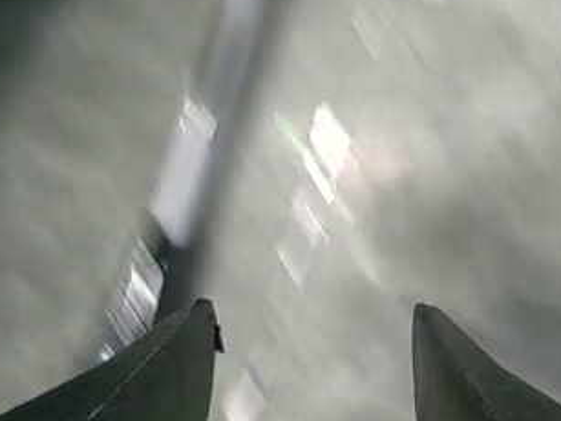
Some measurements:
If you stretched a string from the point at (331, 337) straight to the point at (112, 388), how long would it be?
11.2 cm

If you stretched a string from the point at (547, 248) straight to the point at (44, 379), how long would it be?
18.1 cm

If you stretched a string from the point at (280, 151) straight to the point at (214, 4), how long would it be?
4.3 cm

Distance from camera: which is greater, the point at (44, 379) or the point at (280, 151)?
the point at (44, 379)

